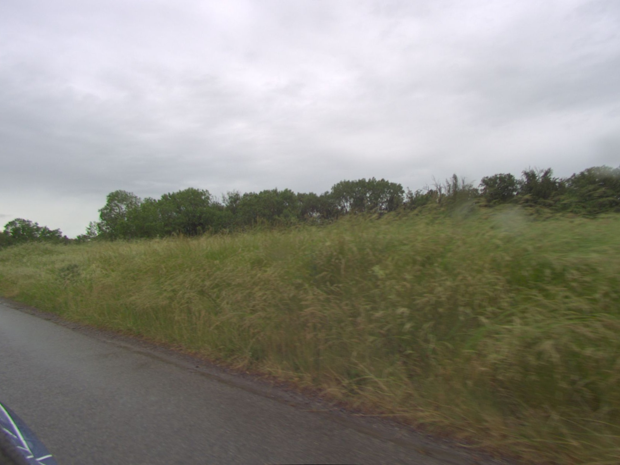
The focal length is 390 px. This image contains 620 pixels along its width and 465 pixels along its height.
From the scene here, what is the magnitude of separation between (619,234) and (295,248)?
13.8 ft

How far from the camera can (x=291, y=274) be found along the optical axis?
6.23 metres

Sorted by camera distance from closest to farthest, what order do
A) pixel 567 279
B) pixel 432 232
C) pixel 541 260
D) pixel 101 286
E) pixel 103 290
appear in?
1. pixel 567 279
2. pixel 541 260
3. pixel 432 232
4. pixel 101 286
5. pixel 103 290

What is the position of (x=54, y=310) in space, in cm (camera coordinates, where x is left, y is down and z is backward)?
(583, 173, -901)

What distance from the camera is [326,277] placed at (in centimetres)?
551

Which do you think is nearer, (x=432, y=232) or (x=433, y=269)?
(x=433, y=269)

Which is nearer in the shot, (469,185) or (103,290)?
(469,185)

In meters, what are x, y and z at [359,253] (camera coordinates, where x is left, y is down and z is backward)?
(-0.71, 0.29, -5.50)

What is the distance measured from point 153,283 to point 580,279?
21.4 feet

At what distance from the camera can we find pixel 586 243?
12.9 feet

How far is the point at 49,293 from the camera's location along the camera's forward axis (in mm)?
9626

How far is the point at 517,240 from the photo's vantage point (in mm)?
4284

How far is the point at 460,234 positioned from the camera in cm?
448

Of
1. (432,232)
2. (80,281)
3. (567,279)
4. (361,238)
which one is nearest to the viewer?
(567,279)

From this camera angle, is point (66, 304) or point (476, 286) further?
point (66, 304)

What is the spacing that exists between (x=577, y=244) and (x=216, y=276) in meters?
5.34

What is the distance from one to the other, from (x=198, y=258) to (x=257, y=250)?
6.05 feet

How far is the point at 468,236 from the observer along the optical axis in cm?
498

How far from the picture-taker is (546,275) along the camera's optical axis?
3739mm

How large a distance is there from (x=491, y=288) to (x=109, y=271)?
26.9ft

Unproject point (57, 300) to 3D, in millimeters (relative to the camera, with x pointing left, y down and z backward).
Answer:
(5974, 1575, -9327)

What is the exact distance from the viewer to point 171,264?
326 inches

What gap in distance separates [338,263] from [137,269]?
16.4 feet
